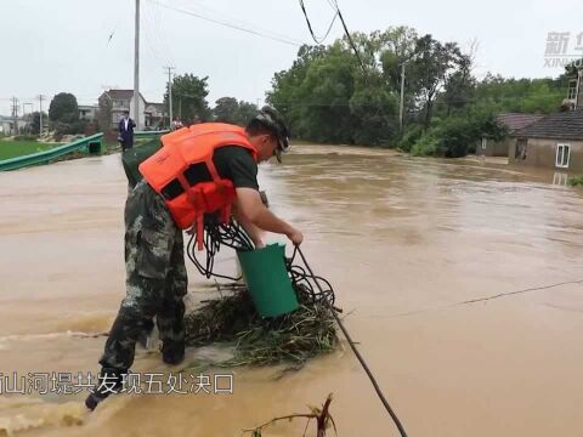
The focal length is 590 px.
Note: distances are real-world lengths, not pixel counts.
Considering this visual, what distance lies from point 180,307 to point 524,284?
11.1 feet

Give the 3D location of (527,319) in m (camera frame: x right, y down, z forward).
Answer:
(1.73, 0.74, 4.34)

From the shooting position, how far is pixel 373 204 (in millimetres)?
10883

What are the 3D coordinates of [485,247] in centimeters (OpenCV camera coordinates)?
(231, 34, 707)

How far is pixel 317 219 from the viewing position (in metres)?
8.81

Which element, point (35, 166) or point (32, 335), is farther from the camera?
point (35, 166)

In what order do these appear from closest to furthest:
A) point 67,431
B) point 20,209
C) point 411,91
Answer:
1. point 67,431
2. point 20,209
3. point 411,91

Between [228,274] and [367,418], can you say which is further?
[228,274]

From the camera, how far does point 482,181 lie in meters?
17.6

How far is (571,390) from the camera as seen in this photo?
3.21 m

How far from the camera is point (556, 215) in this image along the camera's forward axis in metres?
10.2

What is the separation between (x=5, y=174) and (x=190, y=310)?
12.4 meters

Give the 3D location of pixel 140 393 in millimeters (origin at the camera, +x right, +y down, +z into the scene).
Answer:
(-778, 902, 3053)

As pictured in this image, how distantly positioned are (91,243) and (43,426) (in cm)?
411

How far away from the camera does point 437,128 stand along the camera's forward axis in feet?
122

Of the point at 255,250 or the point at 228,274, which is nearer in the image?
the point at 255,250

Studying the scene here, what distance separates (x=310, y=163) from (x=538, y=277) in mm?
19157

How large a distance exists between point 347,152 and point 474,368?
115ft

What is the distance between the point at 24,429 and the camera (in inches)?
108

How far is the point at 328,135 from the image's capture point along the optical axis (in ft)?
178

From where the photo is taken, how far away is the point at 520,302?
4773 millimetres

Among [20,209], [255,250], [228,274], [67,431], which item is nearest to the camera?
[67,431]

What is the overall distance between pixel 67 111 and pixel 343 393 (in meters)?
66.3
